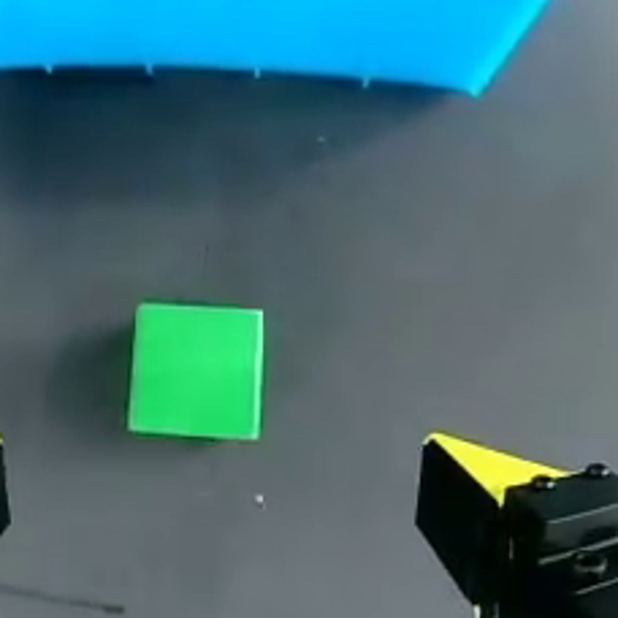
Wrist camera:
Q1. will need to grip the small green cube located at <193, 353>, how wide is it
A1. 2.9 cm

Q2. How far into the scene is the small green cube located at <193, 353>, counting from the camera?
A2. 13.0 cm

